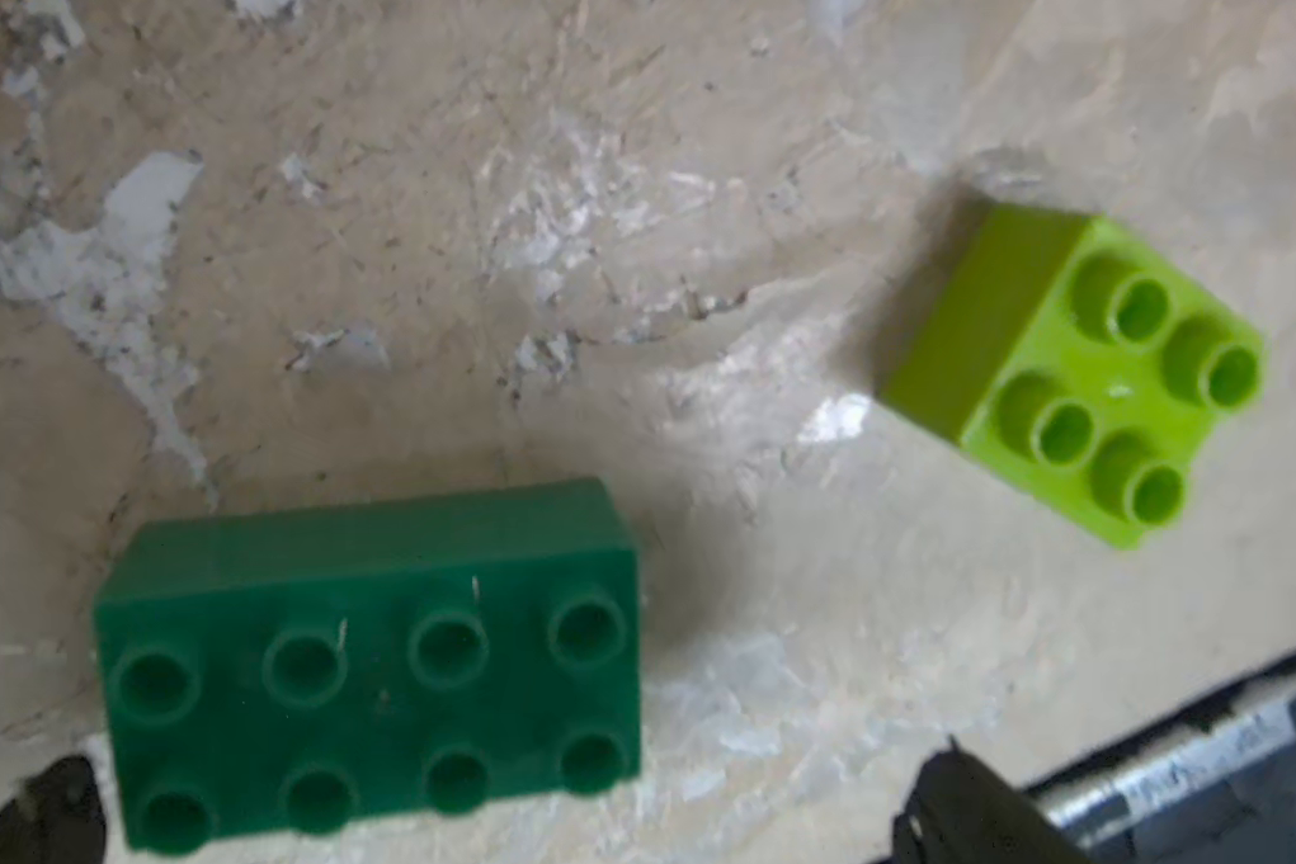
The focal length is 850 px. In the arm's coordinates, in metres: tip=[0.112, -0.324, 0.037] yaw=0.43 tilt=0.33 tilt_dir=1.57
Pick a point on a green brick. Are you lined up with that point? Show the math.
Green brick: pixel (350, 662)
Spot straight below the gripper: (514, 754)
Offset right in the picture ≈ -0.019 m
Offset up in the picture ≈ 0.012 m
Picture right, in the arm's axes = (cos(yaw), sin(yaw)) = (cos(0.43), sin(0.43)) = (0.909, 0.417)
Picture up, in the arm's axes = (-sin(yaw), cos(yaw)) = (-0.417, 0.909)
Move = offset right × picture right + offset up × picture up = -0.019 × (0.909, 0.417) + 0.012 × (-0.417, 0.909) = (-0.022, 0.003) m
Goal = tip + move = (0.112, -0.324) + (-0.022, 0.003) = (0.090, -0.321) m
Distance to move = √((-0.022)² + 0.003²) = 0.022 m
Lined up (within 0.02 m)? 0.022 ≥ 0.02, so no
